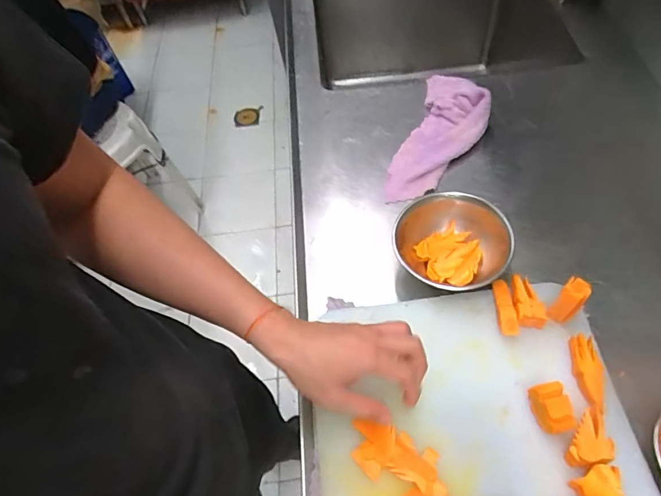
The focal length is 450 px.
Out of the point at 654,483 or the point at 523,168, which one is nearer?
the point at 654,483

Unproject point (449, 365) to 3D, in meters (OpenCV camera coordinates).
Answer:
(0.144, 0.141, 0.520)

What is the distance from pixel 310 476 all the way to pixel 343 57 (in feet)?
4.001

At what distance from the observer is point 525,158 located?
0.724 metres

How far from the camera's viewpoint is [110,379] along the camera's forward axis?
294mm

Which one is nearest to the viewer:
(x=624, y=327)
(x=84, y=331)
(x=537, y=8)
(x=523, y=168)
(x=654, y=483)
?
(x=84, y=331)

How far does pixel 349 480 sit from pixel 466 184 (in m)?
0.472

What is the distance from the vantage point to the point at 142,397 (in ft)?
1.034

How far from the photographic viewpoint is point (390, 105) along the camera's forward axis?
0.839 m

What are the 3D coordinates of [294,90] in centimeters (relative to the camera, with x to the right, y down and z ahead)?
(-6.5, -30.1, 88.5)

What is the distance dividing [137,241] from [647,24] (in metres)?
1.013

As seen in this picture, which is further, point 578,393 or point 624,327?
point 624,327

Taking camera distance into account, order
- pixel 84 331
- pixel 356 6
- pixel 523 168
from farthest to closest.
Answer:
pixel 356 6 → pixel 523 168 → pixel 84 331

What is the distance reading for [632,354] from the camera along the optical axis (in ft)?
1.769

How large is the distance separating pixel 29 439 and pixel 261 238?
160.3 cm

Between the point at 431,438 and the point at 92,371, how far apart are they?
1.177ft

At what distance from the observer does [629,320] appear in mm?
555

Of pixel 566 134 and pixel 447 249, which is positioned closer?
pixel 447 249

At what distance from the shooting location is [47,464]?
0.239 metres

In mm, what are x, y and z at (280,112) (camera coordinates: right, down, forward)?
(-234, -653, 2235)

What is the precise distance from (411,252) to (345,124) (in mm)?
316

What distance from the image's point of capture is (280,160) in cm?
205.1

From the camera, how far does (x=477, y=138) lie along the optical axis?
28.98 inches
